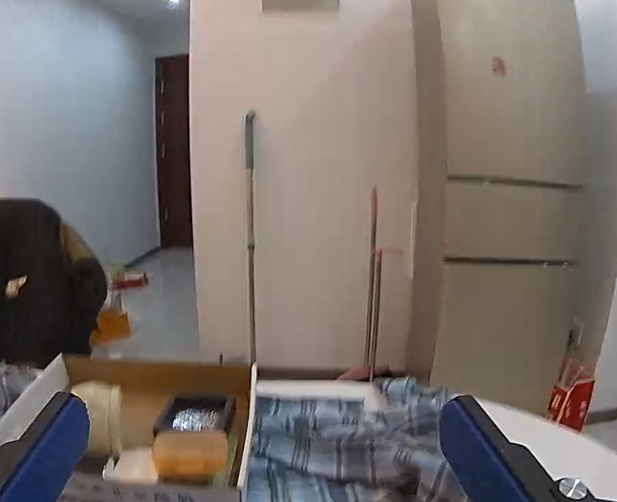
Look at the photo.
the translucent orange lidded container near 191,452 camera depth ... 0.29 m
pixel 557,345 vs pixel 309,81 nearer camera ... Pixel 557,345
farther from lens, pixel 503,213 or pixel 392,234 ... Pixel 392,234
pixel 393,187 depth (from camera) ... 1.68 m
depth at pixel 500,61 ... 1.10 m
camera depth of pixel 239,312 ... 1.81 m
